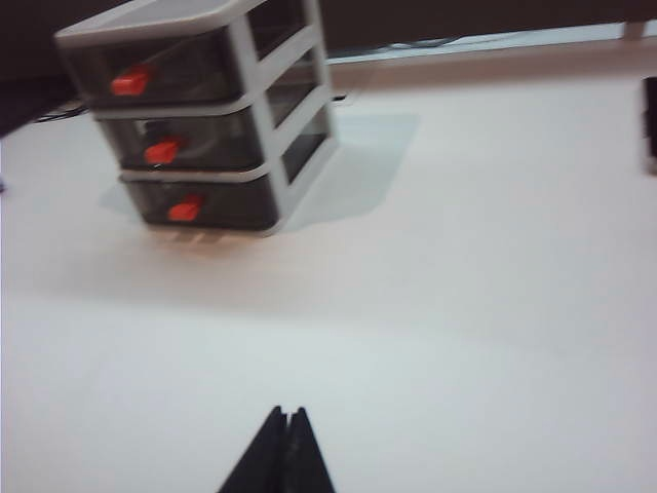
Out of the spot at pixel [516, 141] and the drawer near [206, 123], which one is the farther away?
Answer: The spot at pixel [516, 141].
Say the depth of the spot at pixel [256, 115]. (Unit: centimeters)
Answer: Approximately 31.2cm.
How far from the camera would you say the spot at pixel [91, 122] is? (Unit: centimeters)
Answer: Approximately 65.5cm.
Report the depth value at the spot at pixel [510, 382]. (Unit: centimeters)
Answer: Approximately 22.8cm.
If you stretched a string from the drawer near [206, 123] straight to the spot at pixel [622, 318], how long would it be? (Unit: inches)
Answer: Approximately 10.7in.
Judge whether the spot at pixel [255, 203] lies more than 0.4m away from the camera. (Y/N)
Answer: N.
